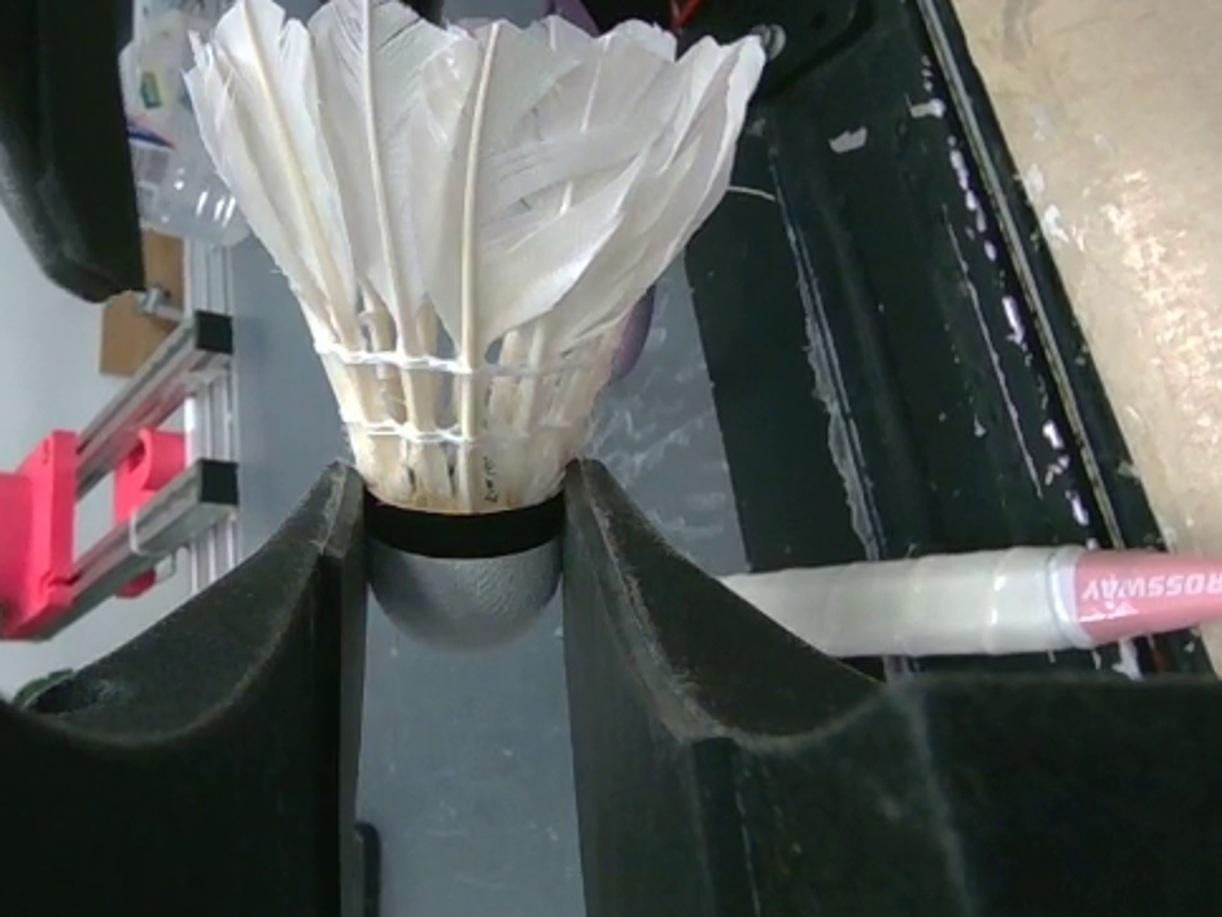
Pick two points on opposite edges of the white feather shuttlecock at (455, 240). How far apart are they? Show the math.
True size ≈ 5.5 cm
Opposite edges: (424, 508), (481, 26)
Size in the image = √((481 - 424)² + (508 - 26)²) = 485 px
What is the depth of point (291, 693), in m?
0.079
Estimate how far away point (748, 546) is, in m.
0.368
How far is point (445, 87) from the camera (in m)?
0.112
